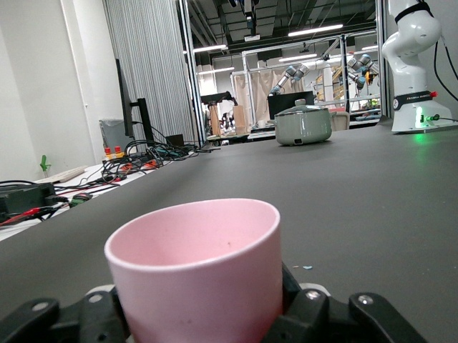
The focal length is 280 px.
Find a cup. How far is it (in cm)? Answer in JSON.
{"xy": [196, 269], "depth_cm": 8.8}
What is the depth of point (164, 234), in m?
0.148
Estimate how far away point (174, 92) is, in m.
2.972
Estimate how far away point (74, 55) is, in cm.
247.6
